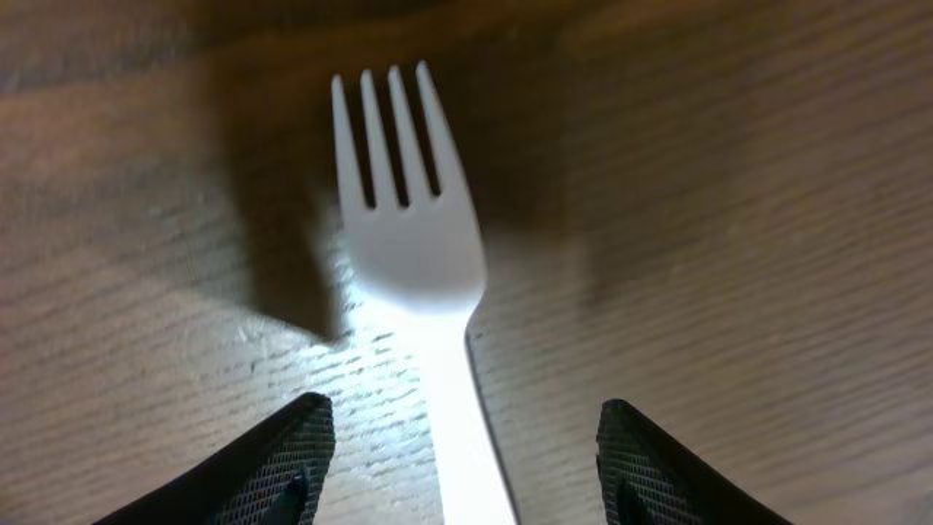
Tell me how far the end effector's fingertips are from the white fork.
a) 4.0 centimetres
b) 0.5 centimetres
c) 2.0 centimetres
d) 1.0 centimetres
Answer: a) 4.0 centimetres
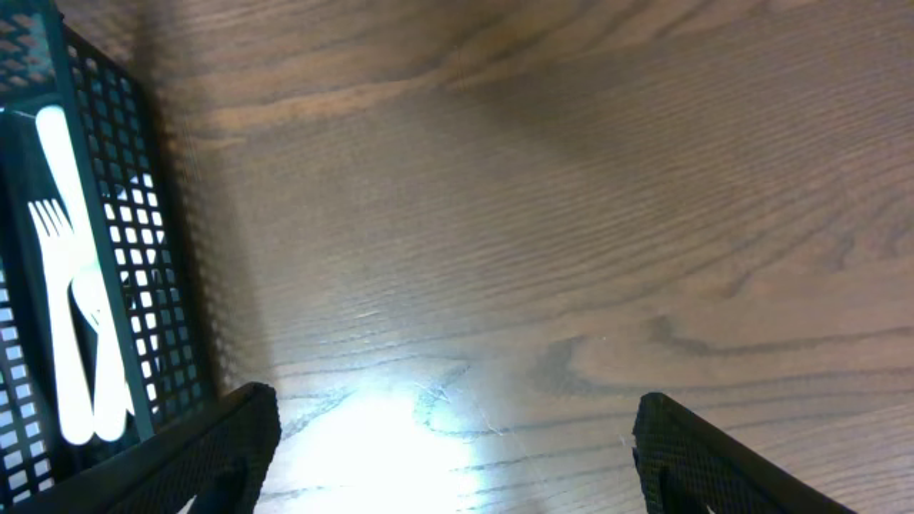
Tell me how far the end effector's fingertips are from the black basket located at (59,72).
a) 26.2 centimetres
b) 90.7 centimetres
c) 48.8 centimetres
d) 14.1 centimetres
Answer: a) 26.2 centimetres
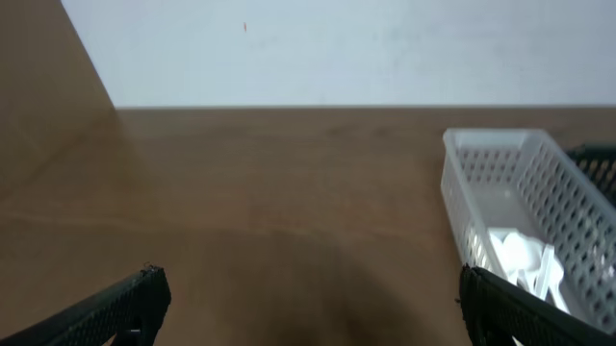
Tell me how far the end effector's fingertips are from the black basket located at (593,157).
a) 23.7 centimetres
b) 44.5 centimetres
Answer: b) 44.5 centimetres
